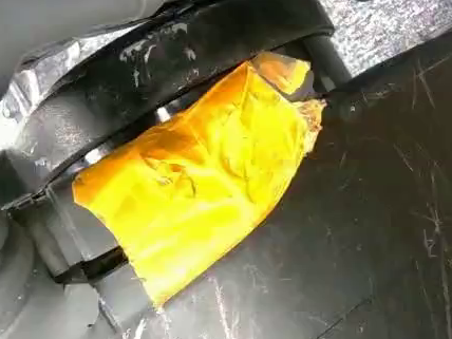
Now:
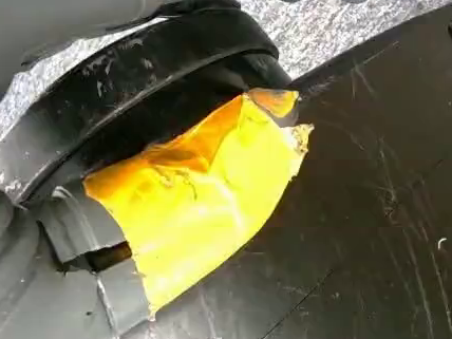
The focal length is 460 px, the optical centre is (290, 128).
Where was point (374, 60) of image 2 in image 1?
[441, 66]
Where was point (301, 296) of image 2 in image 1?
[324, 327]
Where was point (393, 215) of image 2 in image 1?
[433, 248]
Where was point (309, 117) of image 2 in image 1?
[361, 131]
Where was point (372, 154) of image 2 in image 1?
[422, 178]
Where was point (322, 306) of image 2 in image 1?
out of view
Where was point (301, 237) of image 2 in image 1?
[333, 265]
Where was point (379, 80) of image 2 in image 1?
[444, 90]
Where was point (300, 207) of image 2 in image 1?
[336, 233]
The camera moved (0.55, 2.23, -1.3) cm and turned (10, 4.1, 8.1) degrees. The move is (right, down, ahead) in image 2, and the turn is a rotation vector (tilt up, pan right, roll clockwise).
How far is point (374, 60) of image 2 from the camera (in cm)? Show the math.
Same point in image 1: (441, 66)
Lens distortion: small
With the camera's turn undone = (441, 66) rotated by (-10, -4.1, -8.1) degrees = (400, 129)
Shift in y = 129 - 60 = 69 px
Pixels from centre = 129 - 128 = 1 px
Depth = (focal length * move down - pixels from centre * move ahead) / shift = (460 * 2.23 - 1 * (-1.3)) / 69 = (1025.8 - (-1.3)) / 69 = 1027.1 / 69 = 14.9 cm
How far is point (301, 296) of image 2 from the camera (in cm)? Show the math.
Same point in image 1: (324, 327)
Lens distortion: small
With the camera's turn undone = (324, 327) rotated by (-10, -4.1, -8.1) degrees = (329, 424)
Shift in y = 424 - 296 = 128 px
Pixels from centre = 424 - 128 = 296 px
Depth = (focal length * move down - pixels from centre * move ahead) / shift = (460 * 2.23 - 296 * (-1.3)) / 128 = (1025.8 - (-384.8)) / 128 = 1410.6 / 128 = 11.0 cm
